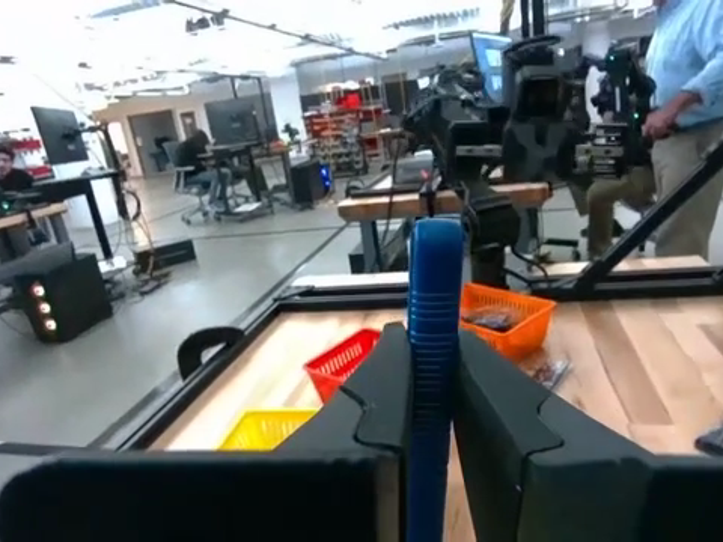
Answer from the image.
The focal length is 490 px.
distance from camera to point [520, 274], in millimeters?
880 mm.
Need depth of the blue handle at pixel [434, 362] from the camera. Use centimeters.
9.7 cm.
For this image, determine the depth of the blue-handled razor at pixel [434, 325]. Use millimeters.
97 mm.
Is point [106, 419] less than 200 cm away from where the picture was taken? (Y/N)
N.
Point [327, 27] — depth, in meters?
5.134 m.
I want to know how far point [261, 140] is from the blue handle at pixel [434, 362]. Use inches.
211.8 in.
